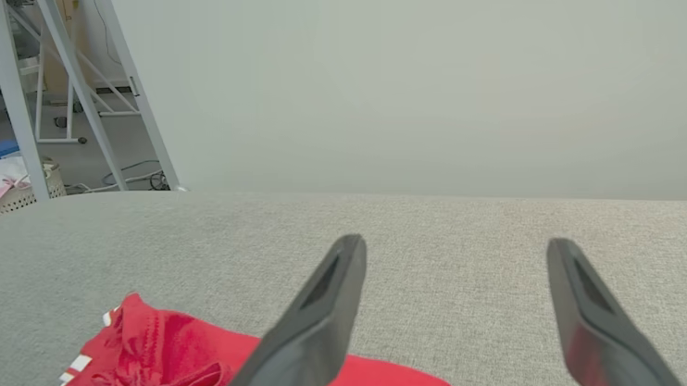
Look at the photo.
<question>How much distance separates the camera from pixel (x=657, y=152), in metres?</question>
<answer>0.568 metres or so.</answer>
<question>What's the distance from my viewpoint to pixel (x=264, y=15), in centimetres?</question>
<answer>The depth is 72.5 centimetres.</answer>
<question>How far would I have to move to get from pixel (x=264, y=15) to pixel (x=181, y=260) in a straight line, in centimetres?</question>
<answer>They're about 43.6 centimetres apart.</answer>
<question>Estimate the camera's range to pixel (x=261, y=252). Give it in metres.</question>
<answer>I'd say 0.425 metres.</answer>
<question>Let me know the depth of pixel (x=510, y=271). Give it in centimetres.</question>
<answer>Estimated at 32.9 centimetres.</answer>
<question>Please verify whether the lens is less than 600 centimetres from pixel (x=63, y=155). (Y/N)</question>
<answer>Y</answer>
